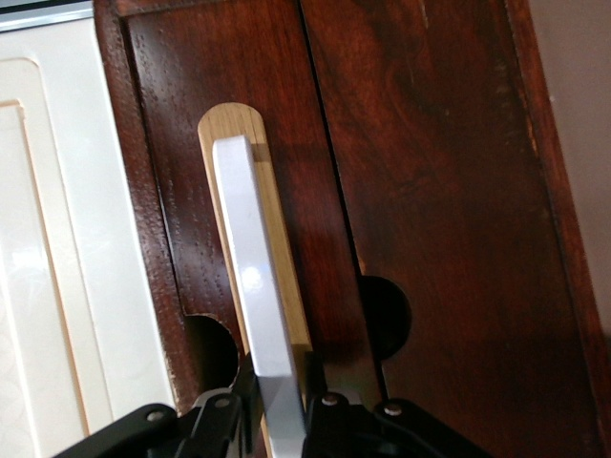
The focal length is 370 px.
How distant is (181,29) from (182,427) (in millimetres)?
164

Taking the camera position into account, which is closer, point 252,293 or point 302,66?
point 252,293

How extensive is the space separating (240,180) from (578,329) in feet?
0.56

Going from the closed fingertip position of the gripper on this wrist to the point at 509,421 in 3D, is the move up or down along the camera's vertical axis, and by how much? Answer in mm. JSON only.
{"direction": "down", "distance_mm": 36}

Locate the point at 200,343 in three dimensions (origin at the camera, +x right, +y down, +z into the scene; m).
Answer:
(-0.050, 0.050, 0.170)

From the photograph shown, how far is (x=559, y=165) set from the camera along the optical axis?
175 millimetres

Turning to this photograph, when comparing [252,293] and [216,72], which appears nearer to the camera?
[252,293]

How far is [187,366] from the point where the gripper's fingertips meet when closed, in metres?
0.04

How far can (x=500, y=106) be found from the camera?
174 millimetres

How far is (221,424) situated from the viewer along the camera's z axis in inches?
3.99

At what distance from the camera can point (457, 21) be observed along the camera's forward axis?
6.80 inches

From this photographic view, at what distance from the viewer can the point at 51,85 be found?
167 mm

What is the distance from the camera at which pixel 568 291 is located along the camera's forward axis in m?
0.17

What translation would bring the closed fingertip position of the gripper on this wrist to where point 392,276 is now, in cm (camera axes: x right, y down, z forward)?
(5.1, -3.3, 0.8)

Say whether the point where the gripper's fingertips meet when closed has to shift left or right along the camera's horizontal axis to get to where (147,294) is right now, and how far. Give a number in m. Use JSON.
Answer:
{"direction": "left", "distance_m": 0.062}

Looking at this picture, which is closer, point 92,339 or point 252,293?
point 252,293

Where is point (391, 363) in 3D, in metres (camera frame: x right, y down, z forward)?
(0.039, 0.060, 0.172)

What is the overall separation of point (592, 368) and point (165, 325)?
0.662 ft

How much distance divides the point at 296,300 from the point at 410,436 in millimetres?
76

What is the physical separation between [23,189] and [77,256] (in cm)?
3.9

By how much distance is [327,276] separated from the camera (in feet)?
0.56

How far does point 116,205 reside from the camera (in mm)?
168

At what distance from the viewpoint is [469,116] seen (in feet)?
0.57

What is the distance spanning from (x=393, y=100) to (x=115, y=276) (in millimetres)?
152

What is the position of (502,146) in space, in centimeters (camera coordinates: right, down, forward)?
(9.2, -4.2, 17.4)
